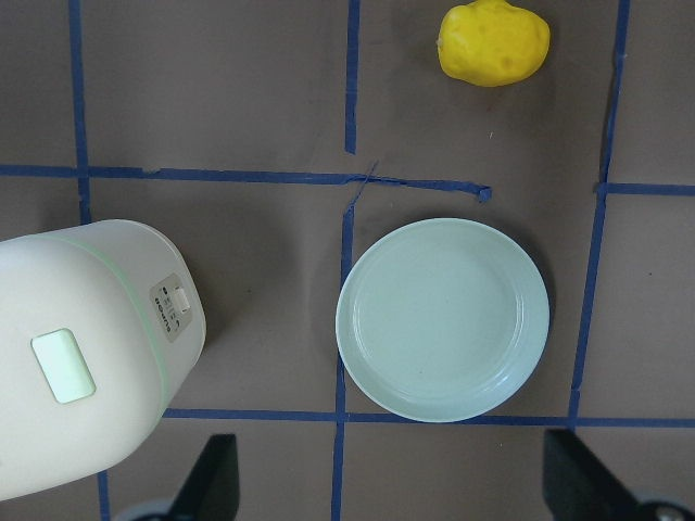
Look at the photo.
- What's the forward offset of the green button near [57, 350] from the fingertips along the tool axis (m)?
- 0.14 meters
- What left-right shift would put the TCP in line with the green button near [57, 350] (m)?
- left: 0.19 meters
